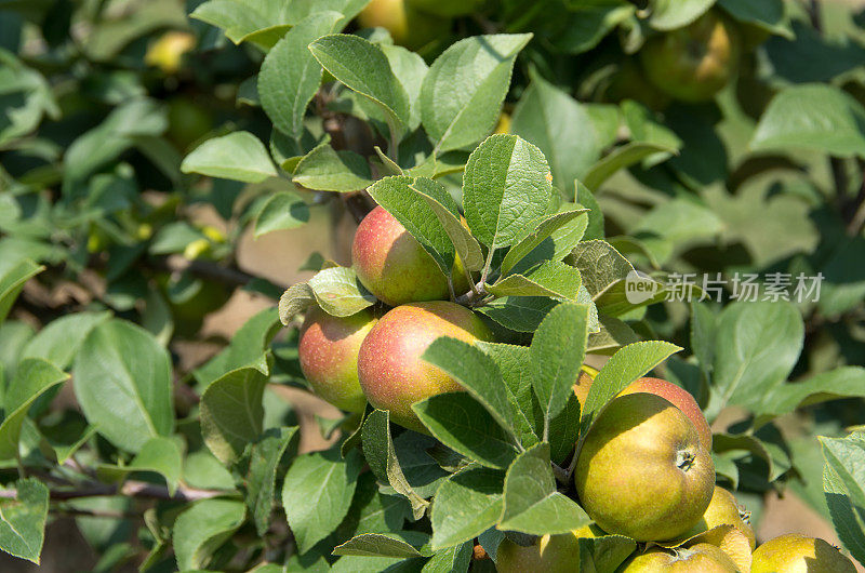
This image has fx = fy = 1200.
I want to know how far the green leaf at (124, 384) is from the camera. Report lengths in centimetres. Return JSON. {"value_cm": 70.9}
I want to know how far the apple at (643, 469) is from the camera. Report lengths in centimetres. Return JSON. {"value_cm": 47.7}
I want to know how far pixel (107, 373) is from the camera. Report lengths in centimetres. Return JSON. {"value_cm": 70.9}
I want to know how far pixel (144, 90) is from the camera. Report lengths in centimetres. Return JSON. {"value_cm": 91.4}
I want to know how far pixel (324, 106) is from the camera. Report lengths in centimetres. Return JSON. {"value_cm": 62.2}
I want to know how far pixel (77, 85) is from the camera. Report lengths in centimetres. Return JSON. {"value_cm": 95.1}
The green leaf at (124, 384) and the apple at (643, 469): distance? Report lengths in centimetres. Return JSON. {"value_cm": 35.3}
Based on this photo, what's the distance between pixel (107, 373) and pixel (144, 90)? Report lengths in centimetres. Return JSON. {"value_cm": 28.8}
